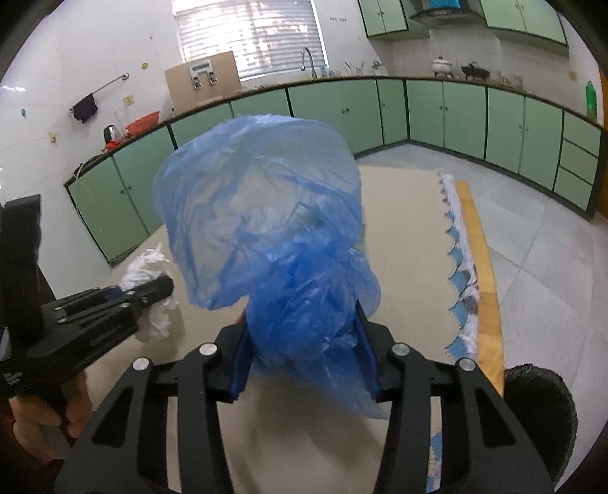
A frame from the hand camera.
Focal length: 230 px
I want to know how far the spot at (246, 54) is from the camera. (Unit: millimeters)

1503 millimeters

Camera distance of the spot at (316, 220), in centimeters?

8.8 centimeters

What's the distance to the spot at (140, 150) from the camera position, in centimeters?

112.7 centimeters

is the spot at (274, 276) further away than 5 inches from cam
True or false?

False

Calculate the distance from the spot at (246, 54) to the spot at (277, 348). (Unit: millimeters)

2339 millimeters

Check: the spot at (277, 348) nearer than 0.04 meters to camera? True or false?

False

